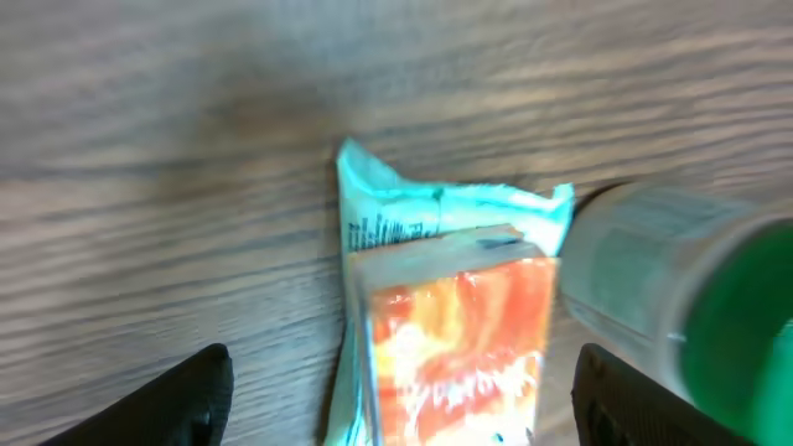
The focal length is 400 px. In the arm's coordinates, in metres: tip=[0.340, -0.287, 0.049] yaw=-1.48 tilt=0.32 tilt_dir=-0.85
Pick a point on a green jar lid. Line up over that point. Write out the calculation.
Green jar lid: at (736, 348)
Spot straight below the gripper: (388, 354)
Error right in the picture ≈ 0.089 m
Error up in the picture ≈ 0.000 m
Picture right, in the arm's axes = (cos(yaw), sin(yaw)) = (cos(-1.48), sin(-1.48)) = (0.091, -0.996)
Picture up, in the arm's axes = (-sin(yaw), cos(yaw)) = (0.996, 0.091)
Move = error right × picture right + error up × picture up = 0.089 × (0.091, -0.996) + 0.000 × (0.996, 0.091) = (0.008, -0.089) m
New position = tip + move = (0.340, -0.287) + (0.008, -0.089) = (0.348, -0.376) m
Length of the move = √(0.008² + (-0.089)²) = 0.089 m
Already lined up (within 0.02 m)? 0.089 ≥ 0.02, so no
